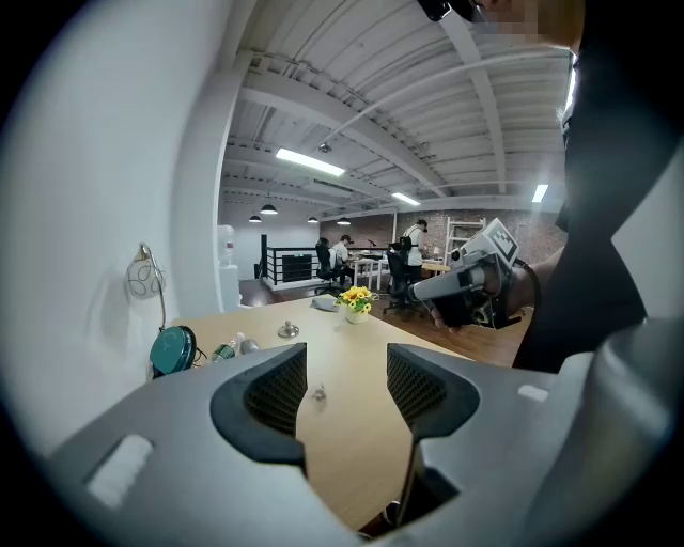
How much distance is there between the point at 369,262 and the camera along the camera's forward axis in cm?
374.7

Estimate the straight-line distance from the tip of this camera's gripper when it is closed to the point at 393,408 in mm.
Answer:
396

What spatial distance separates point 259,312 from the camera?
2.704ft

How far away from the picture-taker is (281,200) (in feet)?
16.16

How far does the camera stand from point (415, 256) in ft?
8.23

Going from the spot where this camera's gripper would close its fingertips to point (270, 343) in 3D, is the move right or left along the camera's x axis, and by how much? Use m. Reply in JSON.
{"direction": "left", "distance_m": 0.300}

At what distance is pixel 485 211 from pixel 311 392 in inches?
205.38

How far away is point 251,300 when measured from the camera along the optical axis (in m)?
2.80

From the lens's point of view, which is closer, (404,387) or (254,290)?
(404,387)

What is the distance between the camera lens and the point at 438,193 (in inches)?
148.64

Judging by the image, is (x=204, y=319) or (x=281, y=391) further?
(x=204, y=319)

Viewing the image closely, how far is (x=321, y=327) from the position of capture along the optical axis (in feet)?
2.42

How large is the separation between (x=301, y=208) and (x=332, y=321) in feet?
16.75

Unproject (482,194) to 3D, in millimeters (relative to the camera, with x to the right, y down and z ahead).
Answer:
(3631, -1952, 3235)

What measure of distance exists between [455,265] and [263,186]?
5.28 meters

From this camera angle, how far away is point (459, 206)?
3.80 m

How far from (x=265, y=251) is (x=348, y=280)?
2.33 metres

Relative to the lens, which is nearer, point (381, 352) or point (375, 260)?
point (381, 352)

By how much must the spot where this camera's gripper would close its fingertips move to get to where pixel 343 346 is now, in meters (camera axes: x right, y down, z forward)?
(-0.010, 0.254, 0.491)

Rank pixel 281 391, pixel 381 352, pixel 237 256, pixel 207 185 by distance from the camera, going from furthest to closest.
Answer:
1. pixel 237 256
2. pixel 207 185
3. pixel 381 352
4. pixel 281 391

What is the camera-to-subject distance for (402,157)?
2359 millimetres

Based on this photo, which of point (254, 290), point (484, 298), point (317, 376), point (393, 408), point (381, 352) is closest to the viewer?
point (484, 298)

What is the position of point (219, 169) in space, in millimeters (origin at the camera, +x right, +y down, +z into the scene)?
(-1002, -807, 983)

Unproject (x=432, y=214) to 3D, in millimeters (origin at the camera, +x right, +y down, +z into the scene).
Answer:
(2697, -1686, 4437)

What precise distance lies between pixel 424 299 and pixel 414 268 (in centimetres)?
252.9

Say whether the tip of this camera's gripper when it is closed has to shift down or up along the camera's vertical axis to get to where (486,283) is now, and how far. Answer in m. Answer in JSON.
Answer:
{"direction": "up", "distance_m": 0.033}

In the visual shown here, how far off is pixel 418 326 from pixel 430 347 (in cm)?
182.0
